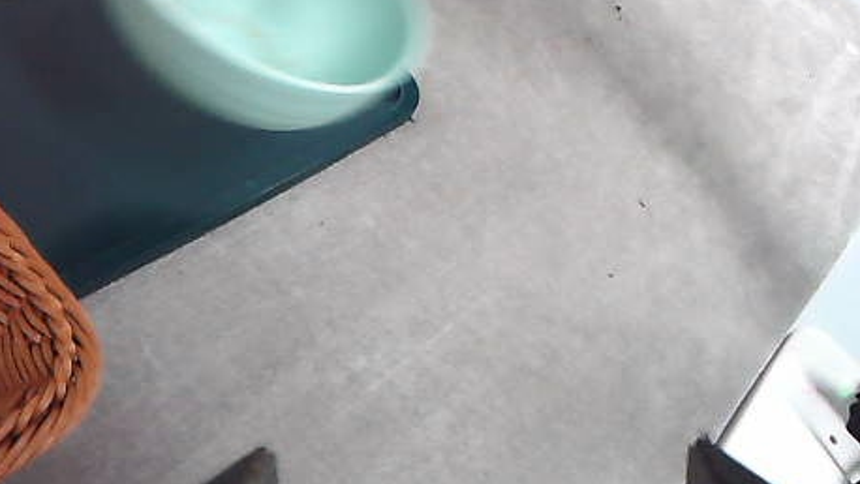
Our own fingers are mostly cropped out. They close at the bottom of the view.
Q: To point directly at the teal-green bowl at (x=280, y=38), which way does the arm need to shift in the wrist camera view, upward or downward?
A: up
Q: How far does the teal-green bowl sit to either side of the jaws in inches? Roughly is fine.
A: left: 4
